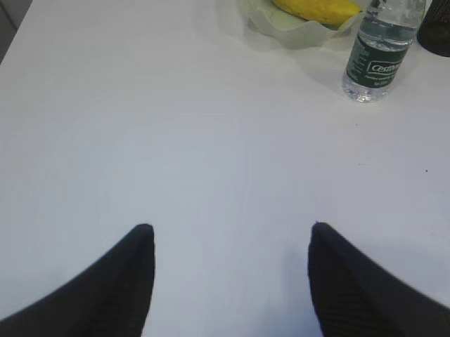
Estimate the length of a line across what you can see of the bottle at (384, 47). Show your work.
Physical size: about 5.8 cm
Edges: (356, 36), (404, 55)
Size in pixels = sqrt((404 - 356)^2 + (55 - 36)^2) = 52 px
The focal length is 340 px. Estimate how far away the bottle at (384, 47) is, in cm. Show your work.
Depth = focal length * physical size / size in pixels = 340 * 5.8 / 52 = 37.9 cm
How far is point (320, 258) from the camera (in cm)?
10.5
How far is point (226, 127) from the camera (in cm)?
44.1
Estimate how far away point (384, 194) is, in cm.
37.8
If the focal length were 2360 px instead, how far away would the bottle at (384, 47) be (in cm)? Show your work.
Depth = focal length * physical size / size in pixels = 2360 * 5.8 / 52 = 263.2 cm
